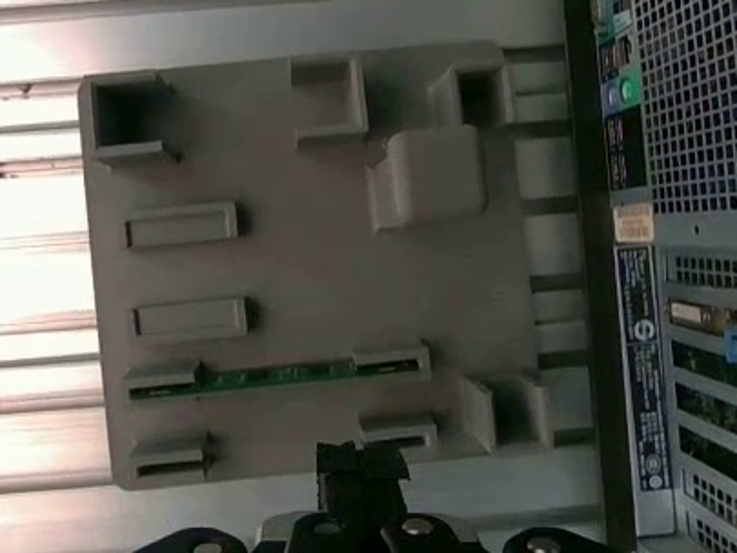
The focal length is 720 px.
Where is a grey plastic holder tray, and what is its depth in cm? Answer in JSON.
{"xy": [306, 219], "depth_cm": 36.0}
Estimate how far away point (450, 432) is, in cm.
35.9
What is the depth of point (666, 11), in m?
0.291
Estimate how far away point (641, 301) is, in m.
0.353
